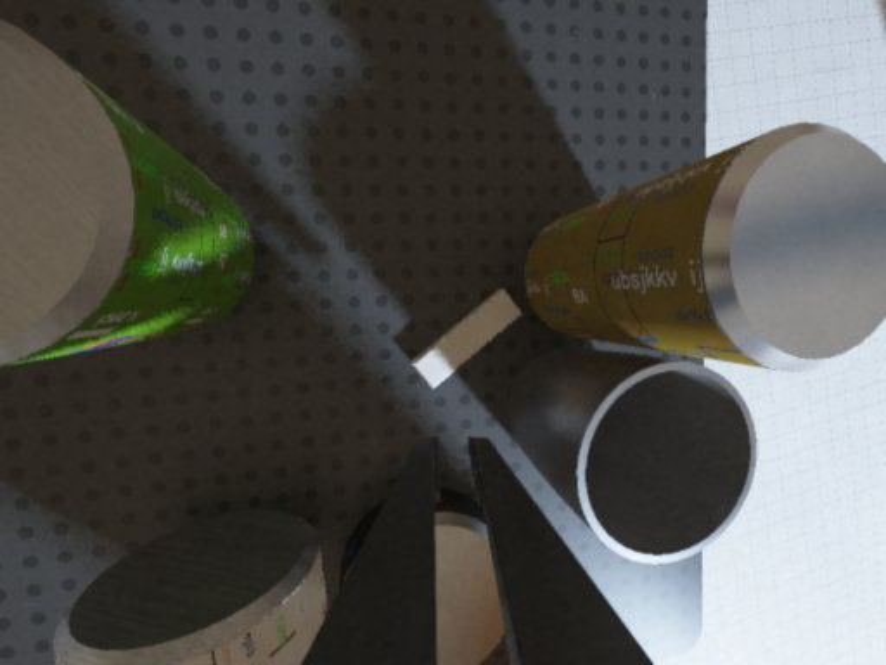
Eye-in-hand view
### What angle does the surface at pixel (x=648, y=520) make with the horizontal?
around 89 degrees

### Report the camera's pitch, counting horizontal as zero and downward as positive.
around 78 degrees

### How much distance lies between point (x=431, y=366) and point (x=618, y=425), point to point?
around 11 centimetres

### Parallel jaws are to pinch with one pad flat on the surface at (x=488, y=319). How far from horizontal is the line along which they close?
around 89 degrees

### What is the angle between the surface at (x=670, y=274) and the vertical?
around 0 degrees

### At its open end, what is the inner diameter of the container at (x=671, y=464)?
around 7 centimetres

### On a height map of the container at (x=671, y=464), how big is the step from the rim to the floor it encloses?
around 8 centimetres

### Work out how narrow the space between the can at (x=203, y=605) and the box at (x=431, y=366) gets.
around 8 centimetres

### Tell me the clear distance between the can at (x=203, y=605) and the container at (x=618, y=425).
around 10 centimetres

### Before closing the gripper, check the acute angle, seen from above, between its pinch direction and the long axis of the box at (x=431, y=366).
around 39 degrees

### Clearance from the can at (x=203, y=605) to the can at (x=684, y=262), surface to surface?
around 14 centimetres

